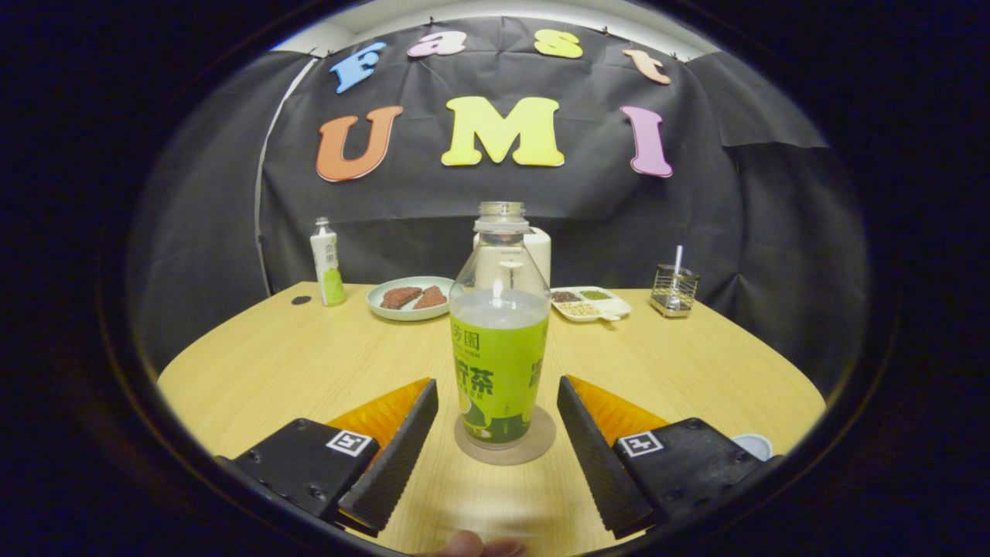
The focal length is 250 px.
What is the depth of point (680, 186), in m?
0.603
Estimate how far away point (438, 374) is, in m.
0.280
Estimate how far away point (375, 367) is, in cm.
27.4
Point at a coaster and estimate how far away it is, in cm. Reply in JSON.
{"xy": [537, 439], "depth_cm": 18.2}
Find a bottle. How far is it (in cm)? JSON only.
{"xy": [500, 292], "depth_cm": 13.4}
